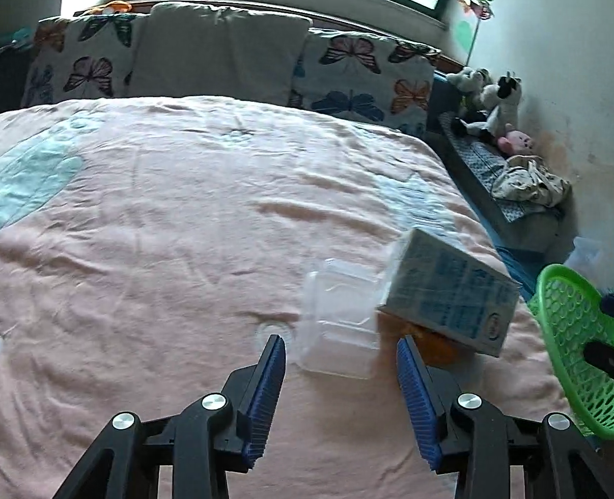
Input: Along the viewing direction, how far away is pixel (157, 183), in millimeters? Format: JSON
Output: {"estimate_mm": 289}
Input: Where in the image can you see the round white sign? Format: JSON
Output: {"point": null}
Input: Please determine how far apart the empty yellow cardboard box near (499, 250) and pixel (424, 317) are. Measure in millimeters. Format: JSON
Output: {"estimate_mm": null}
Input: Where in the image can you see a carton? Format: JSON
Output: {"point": [447, 298]}
